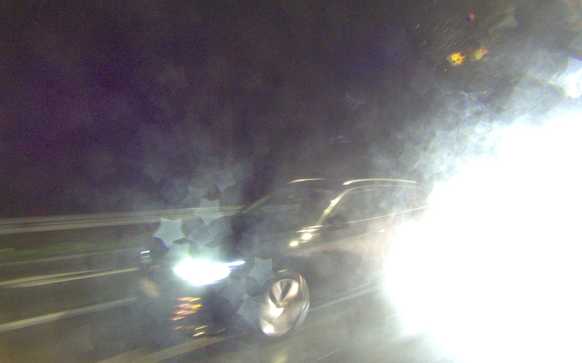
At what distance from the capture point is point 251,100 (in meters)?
17.1

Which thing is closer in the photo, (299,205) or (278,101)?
(299,205)

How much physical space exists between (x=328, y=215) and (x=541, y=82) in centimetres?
3938

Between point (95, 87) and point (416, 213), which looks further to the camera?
point (95, 87)

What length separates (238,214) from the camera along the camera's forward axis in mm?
4731

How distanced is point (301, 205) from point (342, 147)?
16571 mm

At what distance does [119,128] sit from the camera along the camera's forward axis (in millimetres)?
12253

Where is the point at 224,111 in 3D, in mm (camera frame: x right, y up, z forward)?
(-3124, 3169, 16132)

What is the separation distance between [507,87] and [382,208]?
3941 cm

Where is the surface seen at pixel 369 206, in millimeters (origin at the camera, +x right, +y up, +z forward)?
(984, -294, 4352)

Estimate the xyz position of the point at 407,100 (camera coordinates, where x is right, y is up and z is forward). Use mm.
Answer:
(9014, 6039, 26874)

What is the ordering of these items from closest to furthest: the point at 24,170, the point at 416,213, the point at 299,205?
the point at 299,205, the point at 416,213, the point at 24,170

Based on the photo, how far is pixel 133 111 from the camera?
42.1 feet

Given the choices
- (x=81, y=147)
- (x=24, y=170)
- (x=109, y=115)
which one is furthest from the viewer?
(x=81, y=147)

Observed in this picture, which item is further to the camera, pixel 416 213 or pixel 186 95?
pixel 186 95

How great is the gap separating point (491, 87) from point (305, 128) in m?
24.4

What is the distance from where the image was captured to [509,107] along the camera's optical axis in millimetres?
31776

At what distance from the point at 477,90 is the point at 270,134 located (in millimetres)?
24424

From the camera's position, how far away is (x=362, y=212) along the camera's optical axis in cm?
425

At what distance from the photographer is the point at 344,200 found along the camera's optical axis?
4.42 m

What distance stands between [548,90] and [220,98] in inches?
1595

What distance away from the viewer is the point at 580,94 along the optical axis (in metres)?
55.0

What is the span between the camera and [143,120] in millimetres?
14020
